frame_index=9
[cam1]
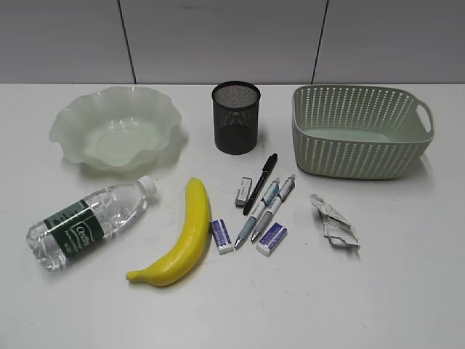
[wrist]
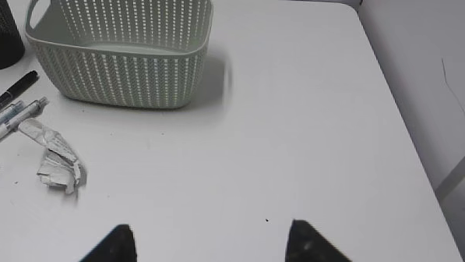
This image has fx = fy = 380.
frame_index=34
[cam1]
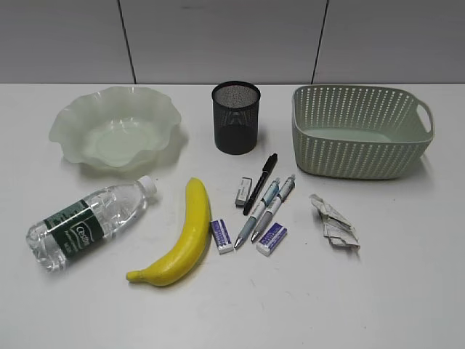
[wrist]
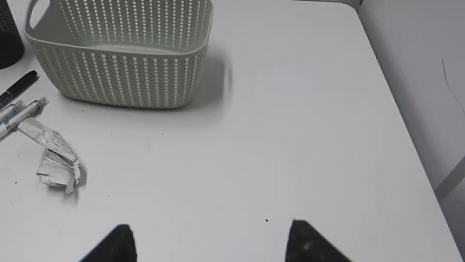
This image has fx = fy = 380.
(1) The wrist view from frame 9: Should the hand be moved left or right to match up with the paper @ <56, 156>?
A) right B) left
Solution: B
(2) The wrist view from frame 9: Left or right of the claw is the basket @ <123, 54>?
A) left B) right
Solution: A
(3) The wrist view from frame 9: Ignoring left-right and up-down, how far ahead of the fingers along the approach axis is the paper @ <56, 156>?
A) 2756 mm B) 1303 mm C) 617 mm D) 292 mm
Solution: D
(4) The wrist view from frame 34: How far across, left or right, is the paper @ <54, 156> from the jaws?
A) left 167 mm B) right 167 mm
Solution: A
